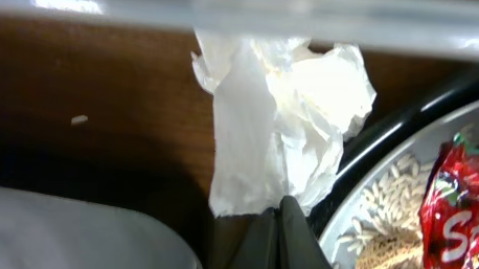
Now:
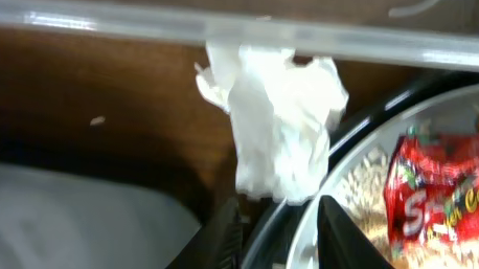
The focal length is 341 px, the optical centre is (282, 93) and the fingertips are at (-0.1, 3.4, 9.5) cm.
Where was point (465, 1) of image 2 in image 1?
out of view
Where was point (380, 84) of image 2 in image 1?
[415, 81]
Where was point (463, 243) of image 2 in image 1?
out of view
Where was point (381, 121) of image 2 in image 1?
[418, 127]
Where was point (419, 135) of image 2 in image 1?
[466, 143]
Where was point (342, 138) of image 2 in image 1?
[367, 146]
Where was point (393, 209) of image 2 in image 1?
[430, 231]
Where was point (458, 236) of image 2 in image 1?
out of view
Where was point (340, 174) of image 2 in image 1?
[365, 185]
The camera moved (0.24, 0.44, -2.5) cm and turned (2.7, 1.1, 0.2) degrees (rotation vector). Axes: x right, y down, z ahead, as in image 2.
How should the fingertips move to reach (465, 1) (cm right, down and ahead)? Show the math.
Match in image 1: out of view, so can't triangulate
Depth by eye ≈ 15.3 cm
Right of the camera = (x − centre x) × depth ÷ focal length = (465 − 282) × 15.3 ÷ 341 = 8.2 cm
Down from the camera = (y − centre y) × depth ÷ focal length = (1 − 93) × 15.3 ÷ 341 = -4.1 cm
From the fingertips = (right, down, depth) − fingertips = (8.2, -4.1, 15.3) − (-0.1, 3.4, 9.5) = (8.3, -7.5, 5.8) cm
Would the fingertips close on that exact spot? no
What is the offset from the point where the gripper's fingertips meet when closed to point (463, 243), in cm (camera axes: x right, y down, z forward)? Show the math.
Match in image 1: out of view, so can't triangulate
Depth by eye ≈ 14.5 cm
Right of the camera = (x − centre x) × depth ÷ focal length = (463 − 282) × 14.5 ÷ 341 = 7.7 cm
Down from the camera = (y − centre y) × depth ÷ focal length = (243 − 93) × 14.5 ÷ 341 = 6.4 cm
From the fingertips = (right, down, depth) − fingertips = (7.7, 6.4, 14.5) − (-0.1, 3.4, 9.5) = (7.8, 3.0, 5.0) cm
Would the fingertips close on that exact spot? no
